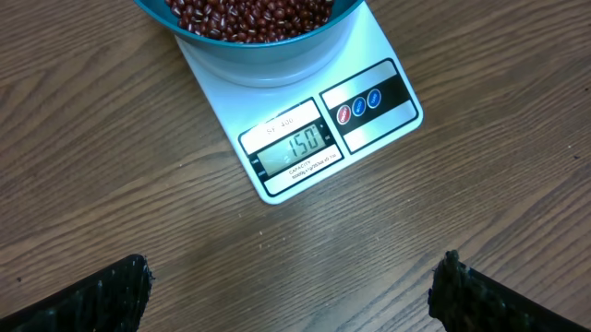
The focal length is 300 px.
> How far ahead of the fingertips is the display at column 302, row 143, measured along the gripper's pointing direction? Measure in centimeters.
Around 15.2 centimeters.
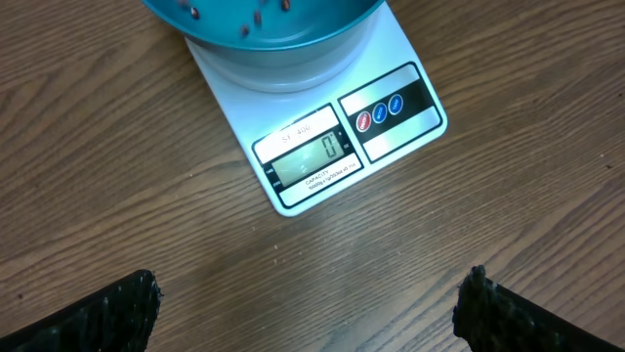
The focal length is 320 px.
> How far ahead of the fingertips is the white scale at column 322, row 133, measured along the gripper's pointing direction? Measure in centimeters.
Around 15.6 centimeters.
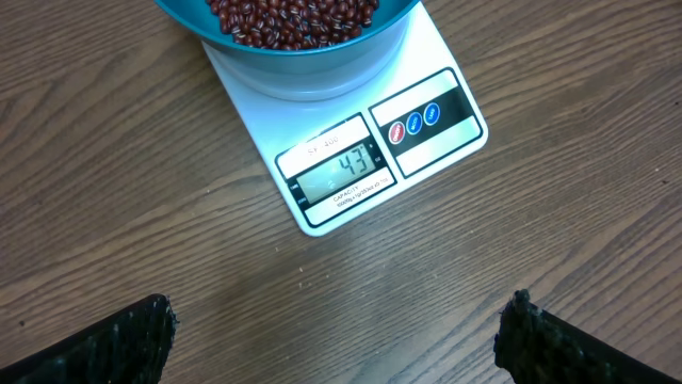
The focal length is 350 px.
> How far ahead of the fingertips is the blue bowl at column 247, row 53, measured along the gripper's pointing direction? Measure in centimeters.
Around 9.9 centimeters.
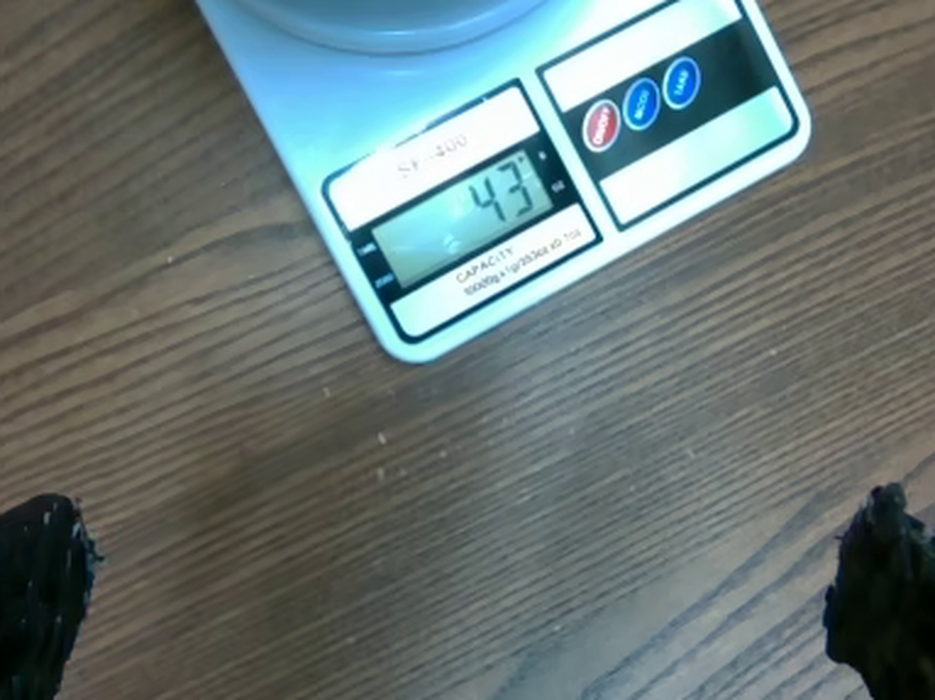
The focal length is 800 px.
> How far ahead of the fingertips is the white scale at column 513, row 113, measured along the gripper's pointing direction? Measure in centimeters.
Around 16.1 centimeters.
